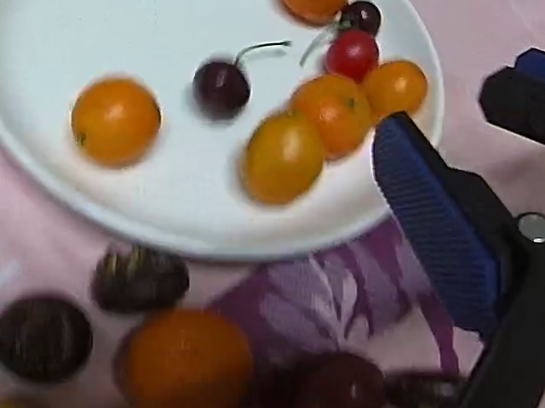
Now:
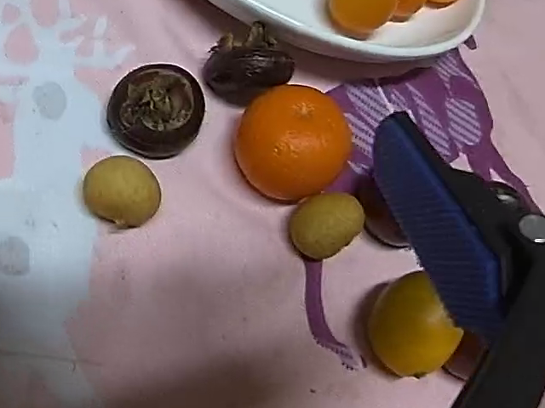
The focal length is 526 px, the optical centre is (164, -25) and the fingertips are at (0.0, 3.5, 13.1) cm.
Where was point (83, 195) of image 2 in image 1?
out of view
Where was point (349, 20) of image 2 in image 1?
[268, 194]
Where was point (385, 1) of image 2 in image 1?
[307, 165]
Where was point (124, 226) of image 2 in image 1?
out of view
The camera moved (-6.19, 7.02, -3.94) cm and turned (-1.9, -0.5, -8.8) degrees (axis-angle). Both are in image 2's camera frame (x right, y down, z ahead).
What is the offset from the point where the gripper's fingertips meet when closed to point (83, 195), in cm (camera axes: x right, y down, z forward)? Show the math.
Match in image 1: out of view, so can't triangulate
Estimated depth ≈ 16.8 cm
Right of the camera ≈ -2.8 cm
Down from the camera ≈ 7.6 cm
Offset = (right, down, depth) − fingertips = (-2.8, 7.6, 16.8) − (0.0, 3.5, 13.1) = (-2.8, 4.1, 3.7) cm
If I closed now, would that point be between the fingertips? no
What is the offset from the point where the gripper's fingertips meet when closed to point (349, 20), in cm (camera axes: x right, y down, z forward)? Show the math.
Match in image 1: (268, 194)
Lens distortion: too large to triangulate
Estimated depth ≈ 24.9 cm
Right of the camera ≈ 9.2 cm
Down from the camera ≈ 2.2 cm
Offset = (right, down, depth) − fingertips = (9.2, 2.2, 24.9) − (0.0, 3.5, 13.1) = (9.2, -1.3, 11.8) cm
If I closed now, would that point be between the fingertips? no
